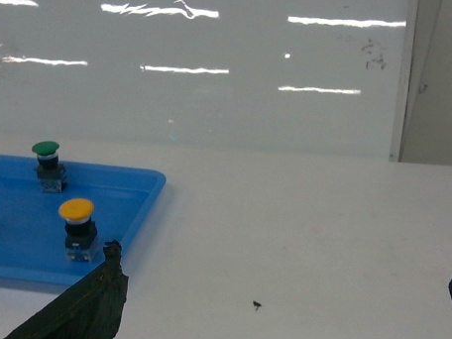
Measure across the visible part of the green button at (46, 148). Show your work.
True size ≈ 3.7 cm
Opposite edges: (32, 148), (57, 148)
Apparent size = 57 - 32 = 25 px
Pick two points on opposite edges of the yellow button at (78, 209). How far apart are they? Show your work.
True size ≈ 3.9 cm
Opposite edges: (58, 209), (93, 209)
Apparent size = 93 - 58 = 35 px
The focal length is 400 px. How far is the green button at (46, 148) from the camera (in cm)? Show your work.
Distance from the camera = focal length × true size / apparent size = 400 × 3.7 / 25 = 59.2 cm
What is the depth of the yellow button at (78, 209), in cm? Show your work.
Distance from the camera = focal length × true size / apparent size = 400 × 3.9 / 35 = 44.6 cm
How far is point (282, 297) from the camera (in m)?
0.469
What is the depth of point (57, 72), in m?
0.802
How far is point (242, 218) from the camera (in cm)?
59.9
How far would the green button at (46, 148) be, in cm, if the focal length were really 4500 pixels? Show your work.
Distance from the camera = focal length × true size / apparent size = 4500 × 3.7 / 25 = 666.0 cm
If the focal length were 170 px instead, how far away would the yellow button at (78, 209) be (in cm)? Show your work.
Distance from the camera = focal length × true size / apparent size = 170 × 3.9 / 35 = 18.9 cm
